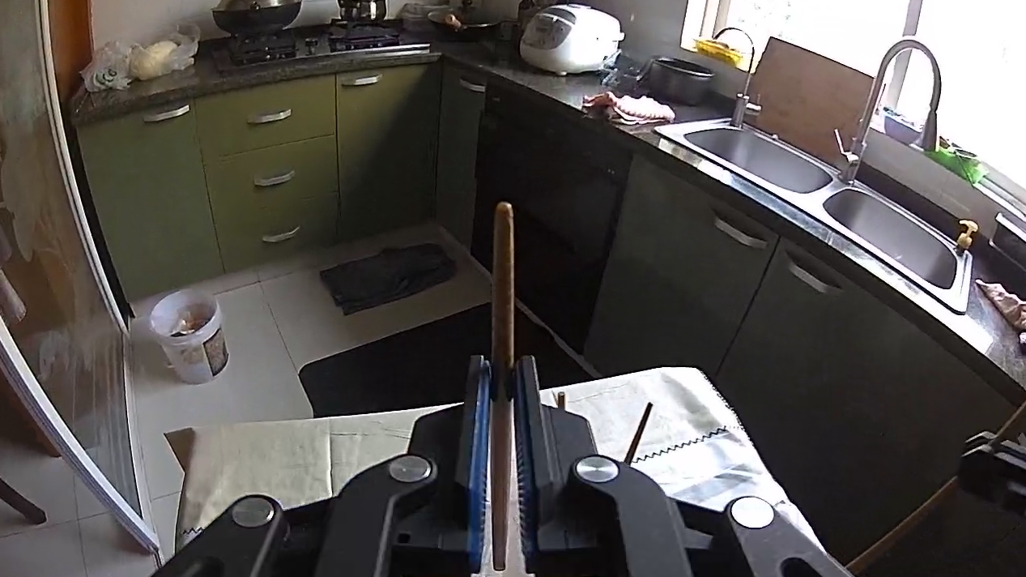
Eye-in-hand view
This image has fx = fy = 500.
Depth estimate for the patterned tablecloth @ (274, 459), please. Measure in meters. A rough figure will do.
0.42 meters
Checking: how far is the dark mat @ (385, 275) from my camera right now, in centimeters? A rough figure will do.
181 centimeters
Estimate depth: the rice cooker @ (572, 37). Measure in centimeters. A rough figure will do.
140 centimeters
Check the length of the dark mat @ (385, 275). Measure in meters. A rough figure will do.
0.48 meters
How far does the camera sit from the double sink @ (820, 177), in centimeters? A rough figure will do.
106 centimeters
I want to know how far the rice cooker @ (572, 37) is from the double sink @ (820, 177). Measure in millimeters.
819 millimeters
